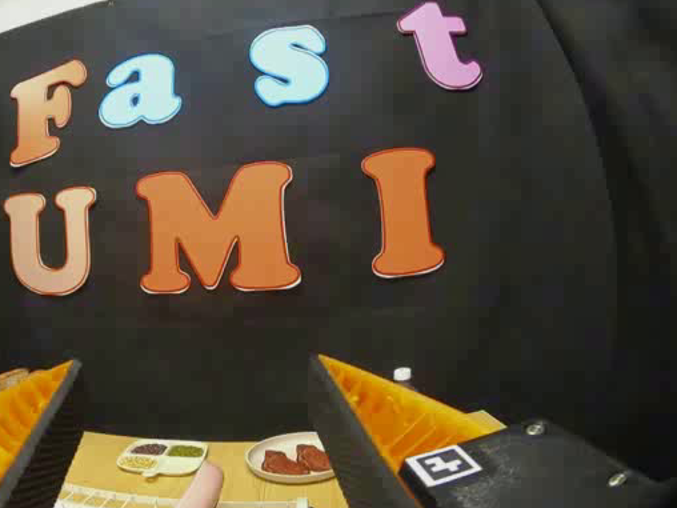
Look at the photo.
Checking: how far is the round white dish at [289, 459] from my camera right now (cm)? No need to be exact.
72 cm
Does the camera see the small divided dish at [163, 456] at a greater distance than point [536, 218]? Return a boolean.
false
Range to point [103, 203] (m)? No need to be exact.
0.86 m
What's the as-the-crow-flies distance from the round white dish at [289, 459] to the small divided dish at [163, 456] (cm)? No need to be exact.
23 cm
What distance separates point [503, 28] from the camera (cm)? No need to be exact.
95 cm
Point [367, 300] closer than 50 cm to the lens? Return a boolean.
false
